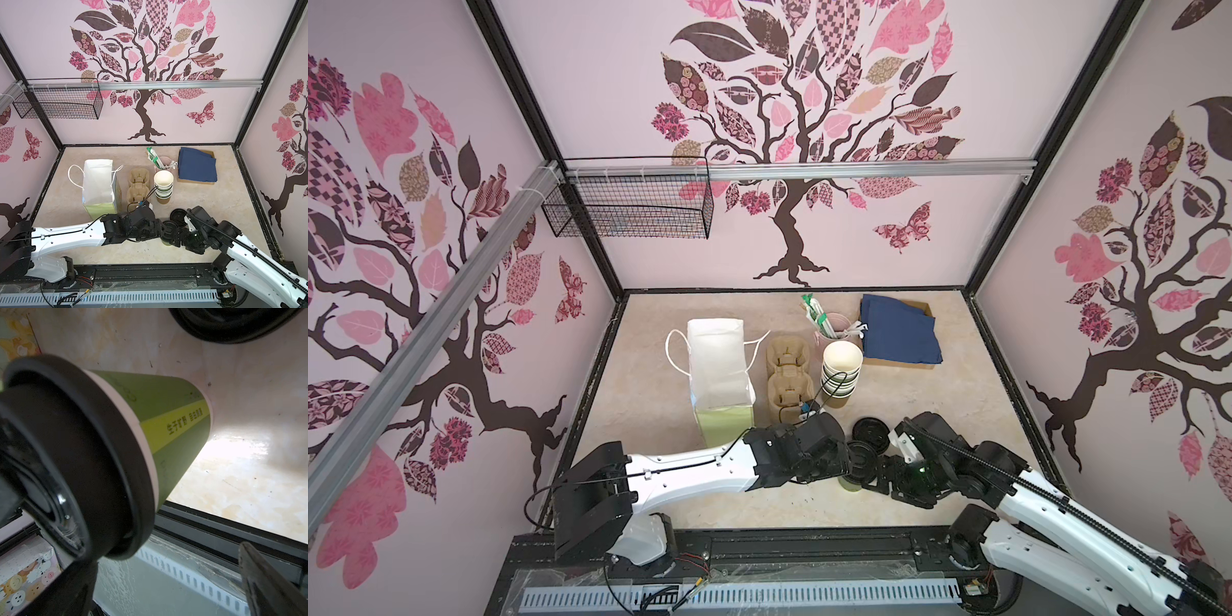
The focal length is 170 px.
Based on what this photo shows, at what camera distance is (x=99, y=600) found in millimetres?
616

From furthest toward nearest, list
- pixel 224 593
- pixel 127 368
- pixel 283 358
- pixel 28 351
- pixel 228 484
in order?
pixel 28 351 > pixel 224 593 > pixel 127 368 > pixel 228 484 > pixel 283 358

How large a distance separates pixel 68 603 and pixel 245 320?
0.461 ft

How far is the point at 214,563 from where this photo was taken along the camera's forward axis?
0.674 ft

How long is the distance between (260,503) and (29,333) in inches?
13.84

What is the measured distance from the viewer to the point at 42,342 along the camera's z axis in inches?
9.94

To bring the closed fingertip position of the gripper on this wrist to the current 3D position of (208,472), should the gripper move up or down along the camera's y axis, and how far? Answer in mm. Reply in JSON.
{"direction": "up", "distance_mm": 38}

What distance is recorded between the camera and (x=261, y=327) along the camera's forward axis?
0.075 metres

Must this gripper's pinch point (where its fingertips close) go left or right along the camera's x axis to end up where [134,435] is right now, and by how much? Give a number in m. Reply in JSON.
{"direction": "left", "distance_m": 0.016}

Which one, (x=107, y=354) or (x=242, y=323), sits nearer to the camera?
(x=242, y=323)

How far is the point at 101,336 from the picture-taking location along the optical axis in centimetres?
18.5

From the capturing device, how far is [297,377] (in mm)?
100

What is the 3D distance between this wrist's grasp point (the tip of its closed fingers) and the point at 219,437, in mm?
97

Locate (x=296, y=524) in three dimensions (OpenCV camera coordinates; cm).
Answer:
(11.8, 4.9, 13.3)

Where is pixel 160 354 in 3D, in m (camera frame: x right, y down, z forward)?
(0.006, -0.090, 0.151)

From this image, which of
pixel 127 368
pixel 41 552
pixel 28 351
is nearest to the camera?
pixel 127 368

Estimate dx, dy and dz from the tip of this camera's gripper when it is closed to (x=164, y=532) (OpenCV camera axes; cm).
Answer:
(0.6, 4.7, 15.3)

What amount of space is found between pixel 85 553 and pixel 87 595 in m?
0.039

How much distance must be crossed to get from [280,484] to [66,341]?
27.7 cm

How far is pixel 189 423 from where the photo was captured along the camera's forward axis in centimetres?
9.5

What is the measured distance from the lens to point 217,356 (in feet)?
0.405

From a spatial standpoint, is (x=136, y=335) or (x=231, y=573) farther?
(x=231, y=573)

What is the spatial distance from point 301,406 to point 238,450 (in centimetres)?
5.1

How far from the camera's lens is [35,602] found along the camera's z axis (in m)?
0.067

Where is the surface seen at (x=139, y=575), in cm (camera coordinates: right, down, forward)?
(-2.7, 20.4, 34.6)

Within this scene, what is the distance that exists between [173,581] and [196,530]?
0.412 feet

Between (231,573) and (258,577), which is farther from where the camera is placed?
(231,573)
